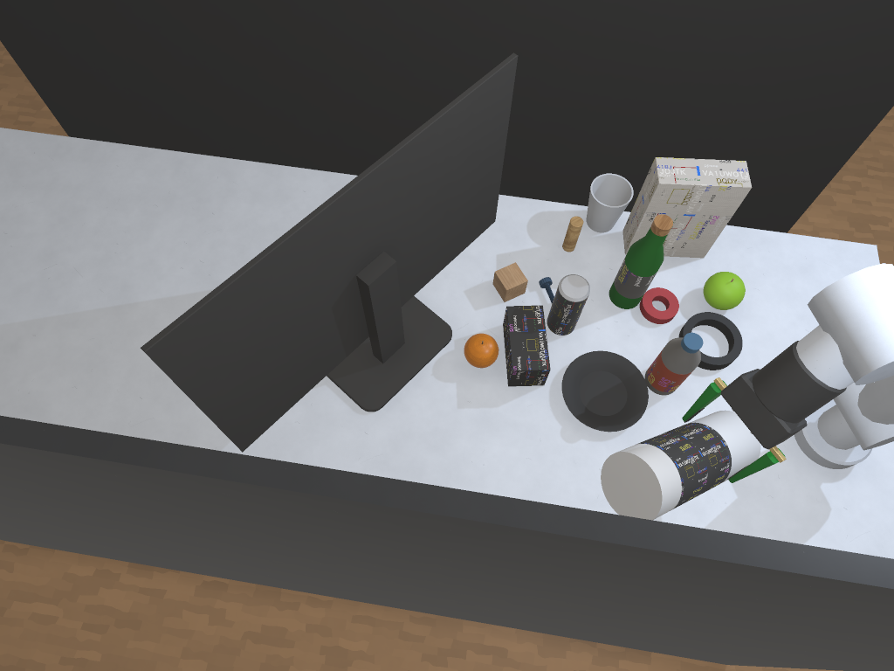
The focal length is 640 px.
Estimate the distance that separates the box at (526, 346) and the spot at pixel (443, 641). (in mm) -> 1010 mm.
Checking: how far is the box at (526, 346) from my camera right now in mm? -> 1083 mm.
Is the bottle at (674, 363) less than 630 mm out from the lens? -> No.
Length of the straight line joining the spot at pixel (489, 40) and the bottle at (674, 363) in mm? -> 764 mm.
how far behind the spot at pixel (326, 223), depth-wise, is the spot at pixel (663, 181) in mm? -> 304 mm.
